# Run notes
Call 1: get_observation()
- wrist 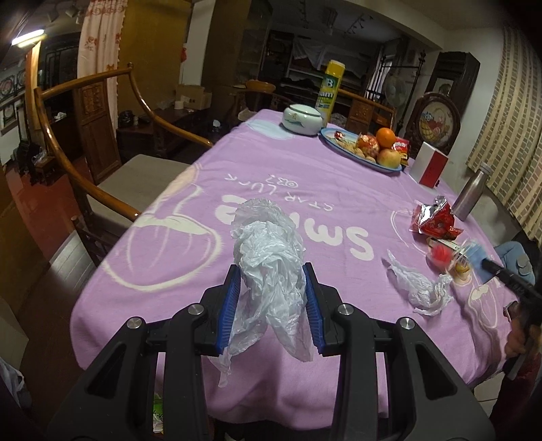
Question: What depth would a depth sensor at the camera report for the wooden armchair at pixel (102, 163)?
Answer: Around 598 millimetres

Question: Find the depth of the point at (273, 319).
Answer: Around 86 millimetres

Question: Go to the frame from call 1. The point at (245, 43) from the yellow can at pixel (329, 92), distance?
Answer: Around 1994 millimetres

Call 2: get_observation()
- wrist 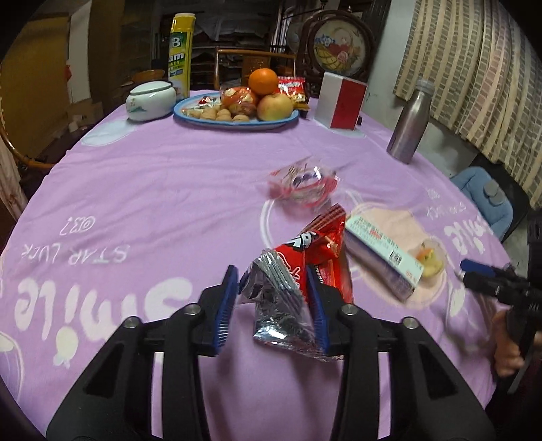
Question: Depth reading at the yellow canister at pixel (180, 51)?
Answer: Around 338 millimetres

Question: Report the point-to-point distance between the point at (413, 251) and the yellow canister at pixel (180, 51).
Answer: Around 587 millimetres

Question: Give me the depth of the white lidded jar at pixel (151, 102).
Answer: Around 332 millimetres

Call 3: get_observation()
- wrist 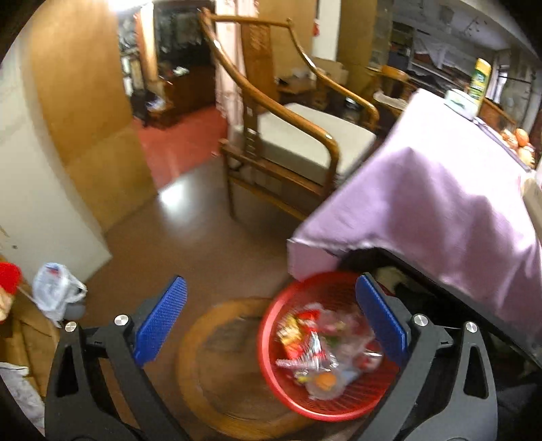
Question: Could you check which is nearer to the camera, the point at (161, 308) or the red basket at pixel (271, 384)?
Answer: The point at (161, 308)

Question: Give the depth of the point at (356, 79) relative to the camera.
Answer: Around 1751 millimetres

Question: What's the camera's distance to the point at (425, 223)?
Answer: Around 128 millimetres

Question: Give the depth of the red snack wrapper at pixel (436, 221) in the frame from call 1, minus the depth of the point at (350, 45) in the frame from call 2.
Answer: -102 millimetres

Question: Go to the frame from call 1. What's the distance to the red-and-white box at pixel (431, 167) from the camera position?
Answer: Around 501 millimetres

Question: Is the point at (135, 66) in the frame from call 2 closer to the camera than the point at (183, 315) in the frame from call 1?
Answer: No

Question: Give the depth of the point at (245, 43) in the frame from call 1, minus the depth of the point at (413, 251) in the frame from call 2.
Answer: 1531 millimetres

